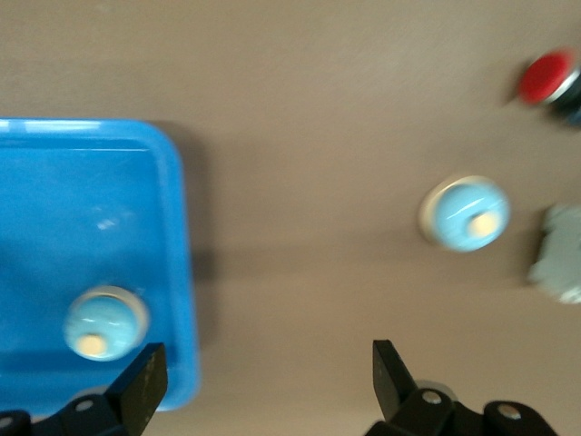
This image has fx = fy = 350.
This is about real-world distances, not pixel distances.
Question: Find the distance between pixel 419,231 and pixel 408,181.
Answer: Around 0.050 m.

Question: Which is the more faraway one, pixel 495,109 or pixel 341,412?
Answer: The farther one is pixel 341,412.

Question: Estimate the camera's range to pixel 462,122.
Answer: Somewhere near 0.297 m.

